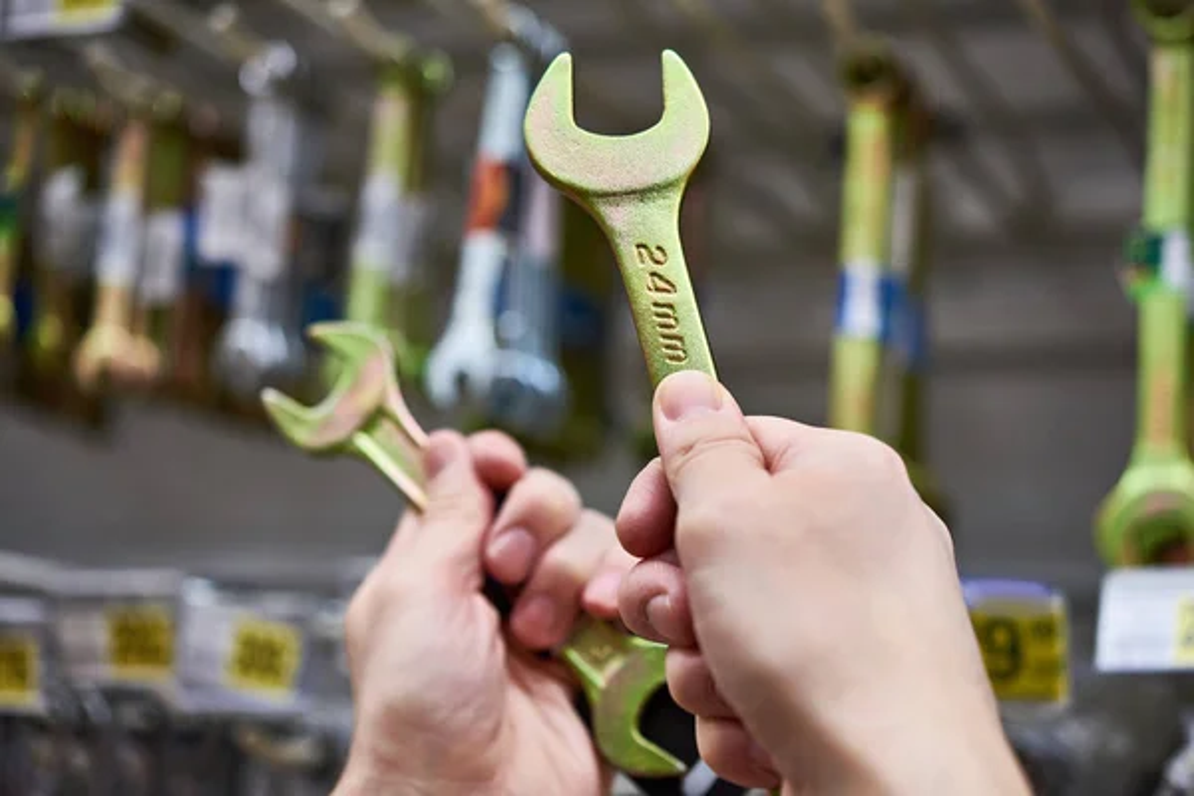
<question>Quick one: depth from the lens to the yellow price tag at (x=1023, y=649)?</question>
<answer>Approximately 111 cm.</answer>
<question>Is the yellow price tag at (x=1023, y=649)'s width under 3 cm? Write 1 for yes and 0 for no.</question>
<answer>0</answer>
